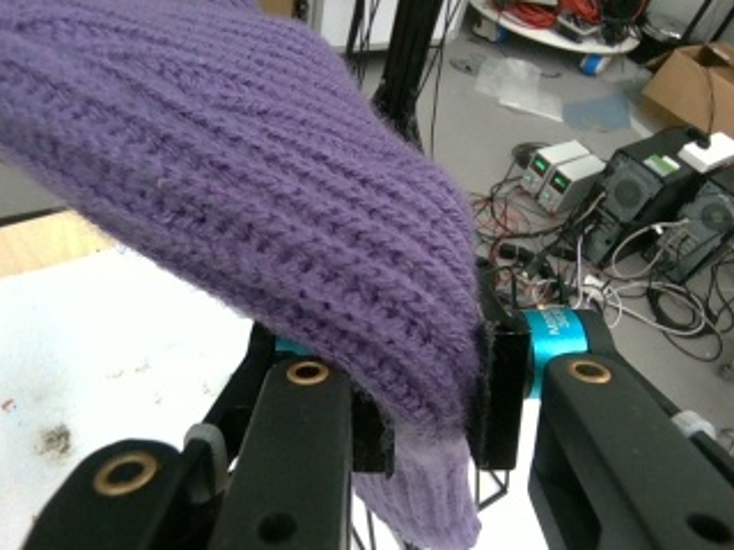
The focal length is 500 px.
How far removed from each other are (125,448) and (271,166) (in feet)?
0.150

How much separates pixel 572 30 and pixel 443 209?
274.5 centimetres

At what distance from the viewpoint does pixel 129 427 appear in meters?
0.386

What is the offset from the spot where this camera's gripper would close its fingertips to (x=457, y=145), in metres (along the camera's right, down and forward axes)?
(0.336, -0.499, 1.786)

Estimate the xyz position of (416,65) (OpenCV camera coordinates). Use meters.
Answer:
(0.124, -0.529, 1.254)

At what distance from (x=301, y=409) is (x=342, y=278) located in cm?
2.2

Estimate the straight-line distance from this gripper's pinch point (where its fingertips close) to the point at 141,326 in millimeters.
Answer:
395

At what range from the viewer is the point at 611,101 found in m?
2.342

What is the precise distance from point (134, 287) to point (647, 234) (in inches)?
59.09

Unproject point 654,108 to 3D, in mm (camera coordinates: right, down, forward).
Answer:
(1331, -769, 2297)

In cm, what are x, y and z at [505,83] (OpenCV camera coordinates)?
(63.4, -87.6, 227.5)

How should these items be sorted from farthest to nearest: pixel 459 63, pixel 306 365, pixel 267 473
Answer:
pixel 459 63, pixel 306 365, pixel 267 473

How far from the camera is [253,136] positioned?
0.265ft

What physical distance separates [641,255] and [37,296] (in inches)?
64.90

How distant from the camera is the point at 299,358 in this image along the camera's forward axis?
0.259ft

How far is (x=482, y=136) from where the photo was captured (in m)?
1.970

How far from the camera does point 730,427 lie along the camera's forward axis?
4.189ft

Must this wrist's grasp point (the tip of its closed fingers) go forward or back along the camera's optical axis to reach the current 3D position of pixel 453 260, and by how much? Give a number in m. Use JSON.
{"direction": "back", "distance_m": 0.028}

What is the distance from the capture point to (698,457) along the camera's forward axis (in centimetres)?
5.5

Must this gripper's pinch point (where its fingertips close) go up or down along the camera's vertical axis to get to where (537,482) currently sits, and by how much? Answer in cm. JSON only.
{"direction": "down", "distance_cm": 2.6}

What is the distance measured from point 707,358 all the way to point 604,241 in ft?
1.420

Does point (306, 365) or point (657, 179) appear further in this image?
point (657, 179)

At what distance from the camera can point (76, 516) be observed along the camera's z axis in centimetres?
4.8

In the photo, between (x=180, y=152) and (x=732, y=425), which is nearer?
(x=180, y=152)

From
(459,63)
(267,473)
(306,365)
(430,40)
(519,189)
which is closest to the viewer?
(267,473)

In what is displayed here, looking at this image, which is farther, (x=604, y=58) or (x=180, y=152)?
(x=604, y=58)

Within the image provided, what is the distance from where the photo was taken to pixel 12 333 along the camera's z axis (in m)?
0.419
